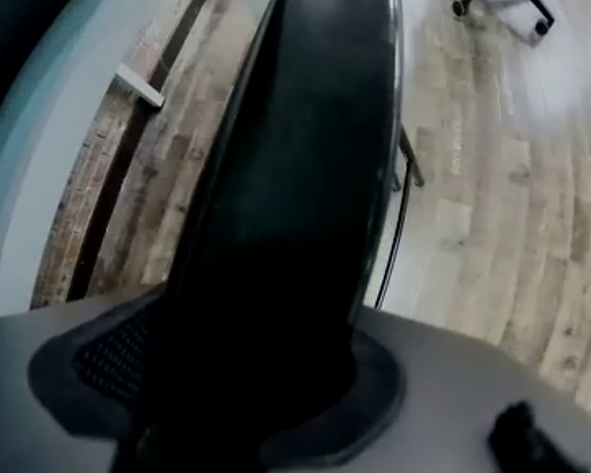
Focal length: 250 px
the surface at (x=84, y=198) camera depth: 0.806 metres
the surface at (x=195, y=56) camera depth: 0.902 metres
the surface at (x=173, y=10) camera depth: 0.773 metres
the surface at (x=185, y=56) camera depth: 0.910 metres
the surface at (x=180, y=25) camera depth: 0.846 metres
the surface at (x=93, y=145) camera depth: 0.760 metres
